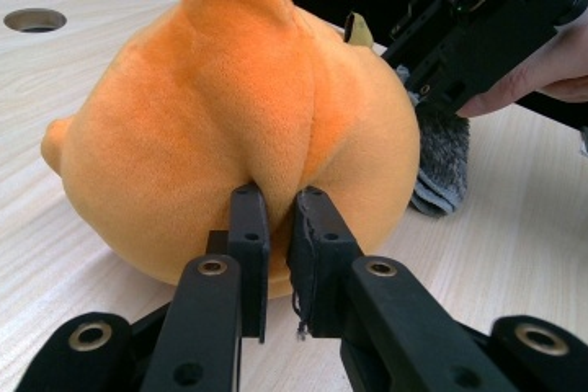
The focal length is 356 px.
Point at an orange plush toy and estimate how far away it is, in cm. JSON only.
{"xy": [227, 139], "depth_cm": 9.6}
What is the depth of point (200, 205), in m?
0.100
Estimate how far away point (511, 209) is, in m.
0.246
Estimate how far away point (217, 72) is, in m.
0.091
